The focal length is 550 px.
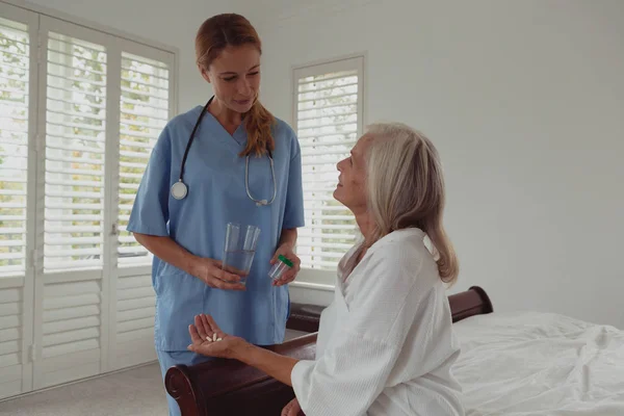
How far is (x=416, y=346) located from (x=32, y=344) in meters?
2.97

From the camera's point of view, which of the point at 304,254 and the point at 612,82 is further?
the point at 304,254

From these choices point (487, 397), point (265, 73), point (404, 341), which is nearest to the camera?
point (404, 341)

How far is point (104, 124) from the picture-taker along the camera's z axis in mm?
3635

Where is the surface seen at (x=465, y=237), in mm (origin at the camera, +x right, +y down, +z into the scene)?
(981, 190, 3545)

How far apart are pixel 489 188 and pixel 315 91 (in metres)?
1.54

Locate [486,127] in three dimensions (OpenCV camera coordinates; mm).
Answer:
(1087, -503, 3459)

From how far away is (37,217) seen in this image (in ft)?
10.8

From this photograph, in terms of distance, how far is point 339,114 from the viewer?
13.4 ft

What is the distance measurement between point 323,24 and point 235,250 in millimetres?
3321

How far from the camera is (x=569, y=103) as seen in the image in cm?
316

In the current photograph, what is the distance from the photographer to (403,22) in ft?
12.5

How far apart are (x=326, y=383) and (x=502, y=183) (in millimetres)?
2673

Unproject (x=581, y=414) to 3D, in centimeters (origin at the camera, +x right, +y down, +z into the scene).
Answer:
(71, 54, 146)

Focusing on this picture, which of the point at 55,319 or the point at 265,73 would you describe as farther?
the point at 265,73

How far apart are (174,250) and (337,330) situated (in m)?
0.51

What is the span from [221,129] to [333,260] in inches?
109

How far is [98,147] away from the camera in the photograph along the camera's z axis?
3615mm

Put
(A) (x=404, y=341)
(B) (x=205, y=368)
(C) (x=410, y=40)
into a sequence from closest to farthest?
(A) (x=404, y=341)
(B) (x=205, y=368)
(C) (x=410, y=40)

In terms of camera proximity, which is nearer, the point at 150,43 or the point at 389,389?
the point at 389,389

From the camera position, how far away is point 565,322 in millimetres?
2434

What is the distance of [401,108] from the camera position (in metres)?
3.82

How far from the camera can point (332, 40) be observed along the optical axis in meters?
4.19
